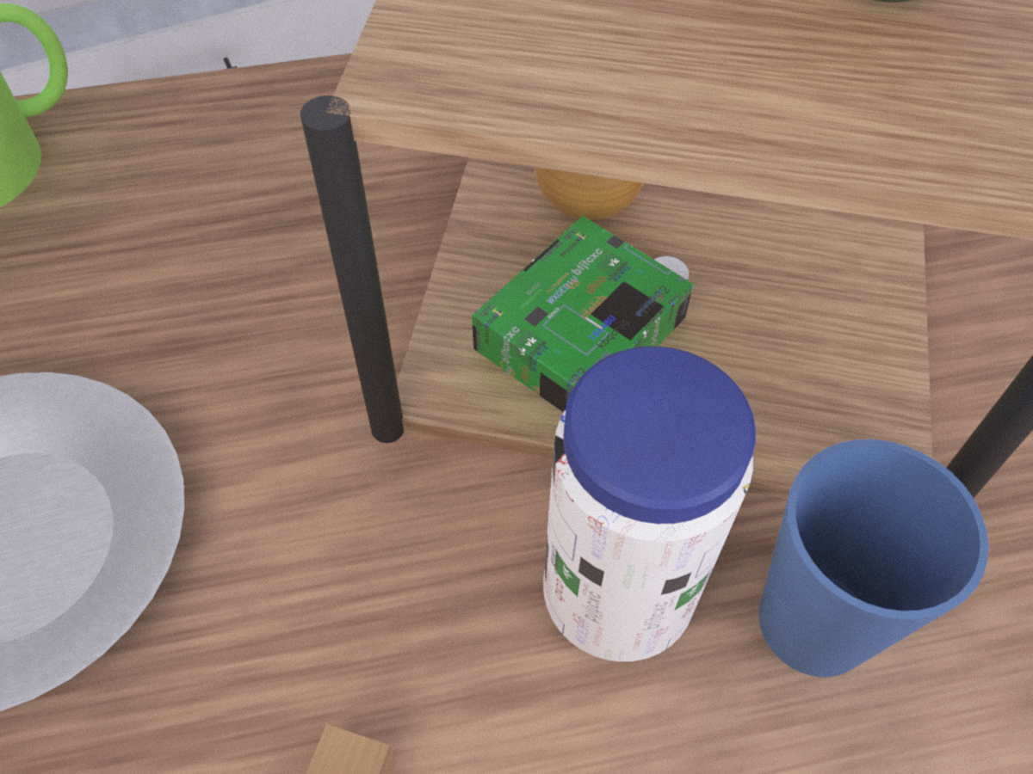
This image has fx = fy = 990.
- Is the cup at column 871, row 551 more in the foreground than the jar at column 642, row 497? Reply YES or NO.
= NO.
- What's the distance between the jar at column 642, row 497 and the spot at pixel column 737, row 433? Give it in cm. Digits only.
= 4.0
- Tell me how far into the scene the spot at pixel column 737, row 433 sits, measured from the camera. Give it in cm. Digits only.
= 32.3
